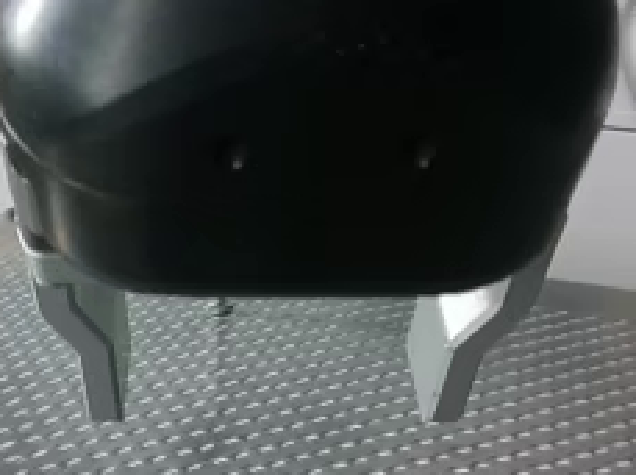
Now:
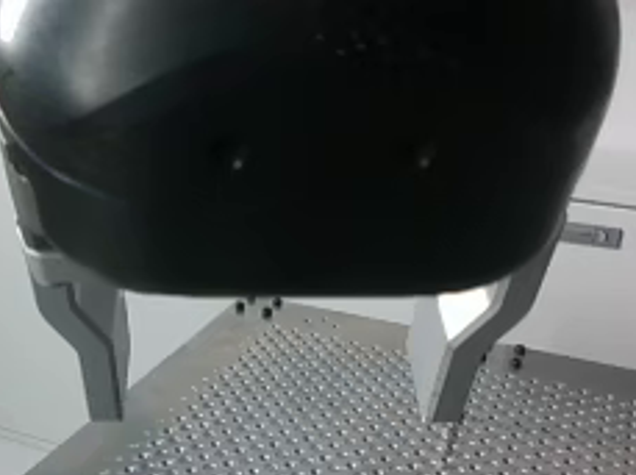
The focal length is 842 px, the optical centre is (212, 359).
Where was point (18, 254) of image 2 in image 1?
out of view
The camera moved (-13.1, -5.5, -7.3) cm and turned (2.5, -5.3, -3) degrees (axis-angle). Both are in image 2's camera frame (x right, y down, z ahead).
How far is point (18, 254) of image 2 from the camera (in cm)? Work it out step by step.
Match in image 1: out of view, so can't triangulate
Estimated depth: about 162.7 cm
